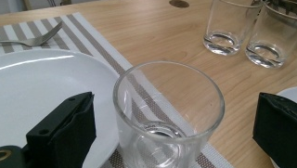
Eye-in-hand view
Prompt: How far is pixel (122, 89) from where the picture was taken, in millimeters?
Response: Close to 139 mm.

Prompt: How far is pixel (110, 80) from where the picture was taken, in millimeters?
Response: Close to 242 mm.

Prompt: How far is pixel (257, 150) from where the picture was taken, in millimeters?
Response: Close to 201 mm.

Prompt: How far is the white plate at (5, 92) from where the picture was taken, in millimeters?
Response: Close to 228 mm.

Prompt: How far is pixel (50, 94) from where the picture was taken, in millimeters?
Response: Close to 233 mm.

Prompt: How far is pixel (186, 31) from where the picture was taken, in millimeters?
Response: Close to 380 mm.

